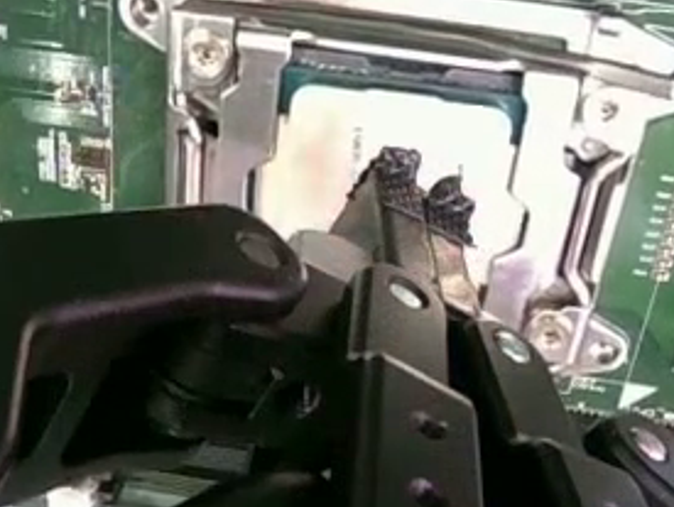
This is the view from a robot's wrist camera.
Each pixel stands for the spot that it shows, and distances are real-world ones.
> distance from the spot at <226, 23> to the spot at <518, 94>? Roughly is fine. Don't use digits.
Five centimetres
> Where along the depth axis is the spot at <332, 287>, counting from the camera? Roughly is fine. Don't use digits.
Twelve centimetres
> how far away is the spot at <121, 317> from the camera in this shot
Roughly is fine. Don't use digits.
Nine centimetres
> I'd like the distance from the camera to the spot at <229, 241>. Roughly is fine. Don't use digits.
Eleven centimetres
> How far away from the viewer does the spot at <226, 23> sit? Roughly is fine. Don't use digits.
Seventeen centimetres
